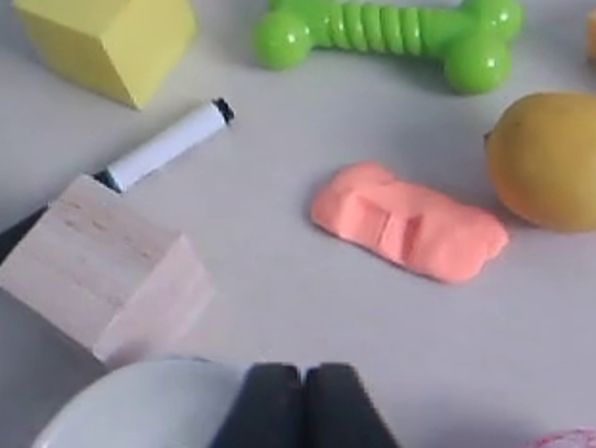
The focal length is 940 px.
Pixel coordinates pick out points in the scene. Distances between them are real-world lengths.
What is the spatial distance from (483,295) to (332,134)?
11.5cm

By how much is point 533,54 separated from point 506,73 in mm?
31

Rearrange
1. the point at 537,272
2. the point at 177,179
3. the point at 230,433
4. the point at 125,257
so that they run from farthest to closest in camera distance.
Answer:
the point at 177,179 > the point at 537,272 > the point at 125,257 > the point at 230,433

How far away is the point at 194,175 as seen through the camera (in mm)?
482

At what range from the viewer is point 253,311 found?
17.34 inches

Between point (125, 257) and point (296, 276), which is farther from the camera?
point (296, 276)

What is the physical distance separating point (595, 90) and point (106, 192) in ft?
0.790

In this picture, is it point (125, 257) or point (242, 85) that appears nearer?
point (125, 257)

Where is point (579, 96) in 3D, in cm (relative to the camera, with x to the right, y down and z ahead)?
(12.0, -5.5, 40.3)

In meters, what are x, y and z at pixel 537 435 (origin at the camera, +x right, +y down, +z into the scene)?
(0.097, 0.086, 0.392)

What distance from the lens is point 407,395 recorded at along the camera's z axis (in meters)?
0.409

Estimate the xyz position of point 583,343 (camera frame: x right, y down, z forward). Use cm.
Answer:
(12.1, 5.0, 40.6)

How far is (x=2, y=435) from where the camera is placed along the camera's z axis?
17.11 inches

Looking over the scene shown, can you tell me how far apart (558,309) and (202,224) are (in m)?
0.173

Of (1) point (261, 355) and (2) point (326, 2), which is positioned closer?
(1) point (261, 355)

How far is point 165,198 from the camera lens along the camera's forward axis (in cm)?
47.9

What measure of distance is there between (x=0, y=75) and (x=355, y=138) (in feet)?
0.703

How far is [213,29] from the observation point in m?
0.527

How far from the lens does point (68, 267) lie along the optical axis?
1.307 feet

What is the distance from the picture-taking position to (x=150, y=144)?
482 millimetres

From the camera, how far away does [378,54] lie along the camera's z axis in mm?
497

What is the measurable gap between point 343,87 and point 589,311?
169 mm

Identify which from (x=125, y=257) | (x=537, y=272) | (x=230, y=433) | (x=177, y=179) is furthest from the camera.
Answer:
(x=177, y=179)
